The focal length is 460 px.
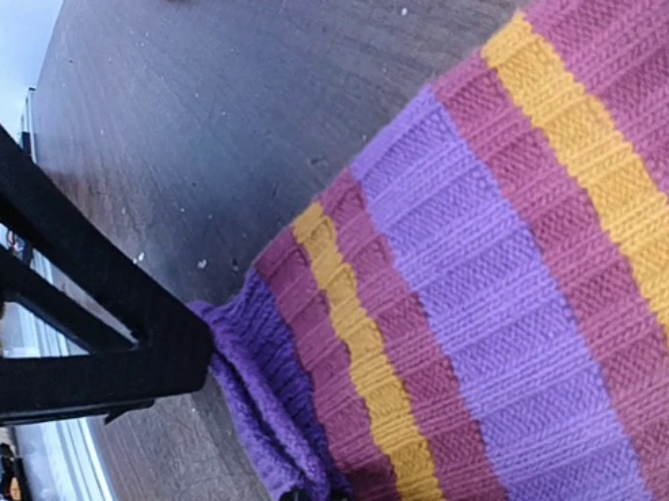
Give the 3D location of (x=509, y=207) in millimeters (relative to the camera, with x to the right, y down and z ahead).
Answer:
(27, -7, 67)

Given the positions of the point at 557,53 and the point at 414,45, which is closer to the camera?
the point at 557,53

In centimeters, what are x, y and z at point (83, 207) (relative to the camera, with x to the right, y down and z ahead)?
(-14.8, -2.7, 24.3)

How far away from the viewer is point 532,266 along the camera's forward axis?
0.211 ft

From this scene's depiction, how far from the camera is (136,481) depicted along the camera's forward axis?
0.577 feet

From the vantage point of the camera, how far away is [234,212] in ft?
0.422

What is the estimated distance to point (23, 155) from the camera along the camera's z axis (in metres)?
0.074

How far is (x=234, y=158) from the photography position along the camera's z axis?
13.1 centimetres

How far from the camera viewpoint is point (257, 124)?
124 millimetres

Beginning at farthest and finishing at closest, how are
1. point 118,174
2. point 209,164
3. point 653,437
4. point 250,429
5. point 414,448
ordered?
point 118,174 → point 209,164 → point 250,429 → point 414,448 → point 653,437

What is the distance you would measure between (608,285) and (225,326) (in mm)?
91

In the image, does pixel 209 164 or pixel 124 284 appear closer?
pixel 124 284

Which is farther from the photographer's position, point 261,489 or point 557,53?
point 261,489

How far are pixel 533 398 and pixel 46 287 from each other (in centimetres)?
14.1

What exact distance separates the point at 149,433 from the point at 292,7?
0.162 metres

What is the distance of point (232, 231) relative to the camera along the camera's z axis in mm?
129

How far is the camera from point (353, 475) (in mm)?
86

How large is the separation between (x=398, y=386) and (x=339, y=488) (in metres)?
0.030

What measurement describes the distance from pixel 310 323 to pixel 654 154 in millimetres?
75

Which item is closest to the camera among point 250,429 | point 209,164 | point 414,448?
point 414,448

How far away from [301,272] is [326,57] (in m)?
0.052

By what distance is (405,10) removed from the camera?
0.295 ft

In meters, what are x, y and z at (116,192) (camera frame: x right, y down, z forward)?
(-0.104, -0.028, 0.201)
